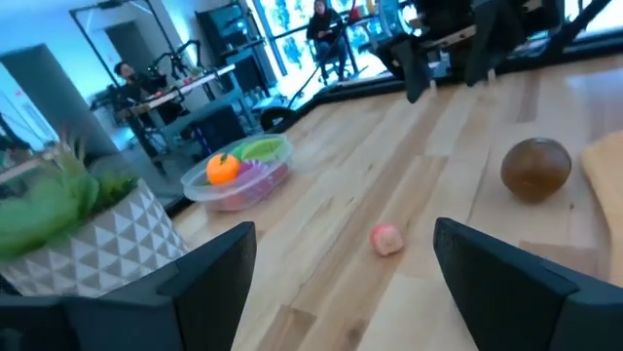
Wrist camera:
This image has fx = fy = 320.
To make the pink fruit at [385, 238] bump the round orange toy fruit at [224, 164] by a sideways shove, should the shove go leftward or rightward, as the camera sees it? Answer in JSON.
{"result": "leftward"}
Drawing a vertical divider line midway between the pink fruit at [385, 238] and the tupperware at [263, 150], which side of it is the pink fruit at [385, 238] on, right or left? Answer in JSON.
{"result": "right"}
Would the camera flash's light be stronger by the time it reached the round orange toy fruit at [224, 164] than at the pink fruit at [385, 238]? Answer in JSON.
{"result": "no"}
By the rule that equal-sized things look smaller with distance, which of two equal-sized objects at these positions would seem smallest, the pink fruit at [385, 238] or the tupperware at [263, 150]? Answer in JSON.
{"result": "the tupperware"}
